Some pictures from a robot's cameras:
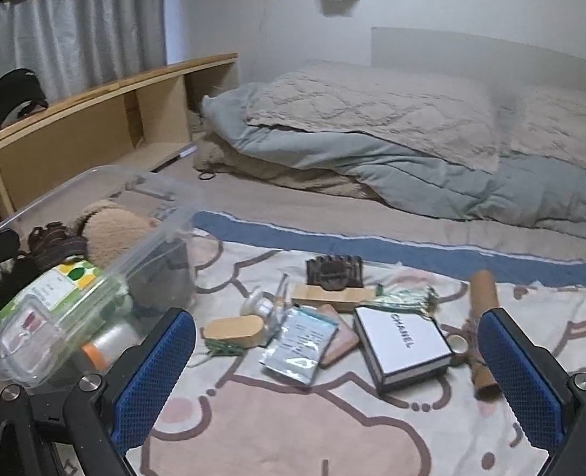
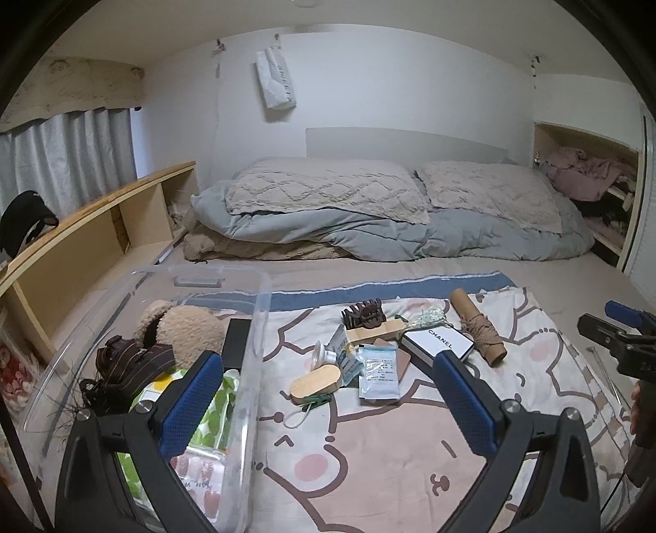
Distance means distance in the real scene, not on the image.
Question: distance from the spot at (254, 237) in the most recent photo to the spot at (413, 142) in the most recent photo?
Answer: roughly 88.8 cm

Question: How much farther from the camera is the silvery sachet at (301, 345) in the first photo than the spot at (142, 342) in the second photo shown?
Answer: 14.7 cm

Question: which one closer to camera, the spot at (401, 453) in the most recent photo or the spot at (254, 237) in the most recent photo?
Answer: the spot at (401, 453) in the most recent photo

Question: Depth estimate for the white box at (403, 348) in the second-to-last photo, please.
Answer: roughly 36.6 cm

